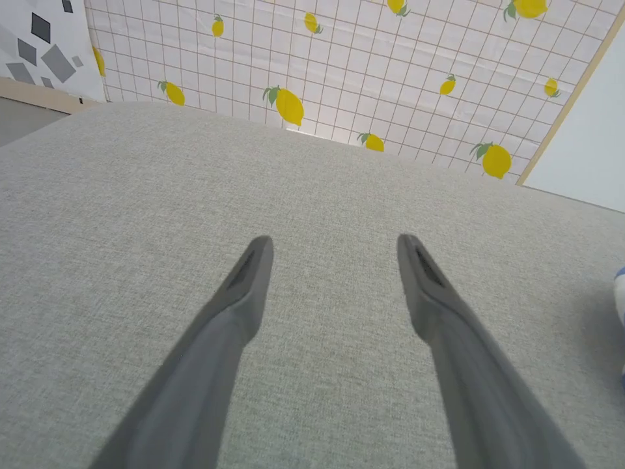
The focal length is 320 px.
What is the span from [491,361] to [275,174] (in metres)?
0.25

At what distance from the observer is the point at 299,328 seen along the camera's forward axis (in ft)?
0.58

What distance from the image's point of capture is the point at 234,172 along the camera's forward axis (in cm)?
28.2

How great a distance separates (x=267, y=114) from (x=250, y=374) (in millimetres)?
837

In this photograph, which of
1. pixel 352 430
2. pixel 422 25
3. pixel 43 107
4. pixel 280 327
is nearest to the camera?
pixel 352 430

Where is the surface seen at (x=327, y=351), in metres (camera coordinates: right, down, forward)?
(0.008, 0.061, 0.169)

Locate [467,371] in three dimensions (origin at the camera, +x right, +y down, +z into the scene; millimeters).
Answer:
(31, 27, 62)

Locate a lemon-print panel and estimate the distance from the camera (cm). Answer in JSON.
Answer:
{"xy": [363, 65], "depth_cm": 75.6}

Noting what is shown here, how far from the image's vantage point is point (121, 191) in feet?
0.80

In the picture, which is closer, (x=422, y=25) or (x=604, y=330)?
(x=604, y=330)

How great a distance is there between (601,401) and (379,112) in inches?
30.48

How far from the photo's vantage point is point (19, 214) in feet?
0.70

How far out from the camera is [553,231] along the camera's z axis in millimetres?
295

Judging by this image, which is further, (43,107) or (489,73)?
(43,107)

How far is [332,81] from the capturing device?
793 millimetres

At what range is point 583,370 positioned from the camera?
18.1 centimetres

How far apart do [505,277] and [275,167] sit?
21.4 cm

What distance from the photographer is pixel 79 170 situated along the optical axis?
0.26 metres
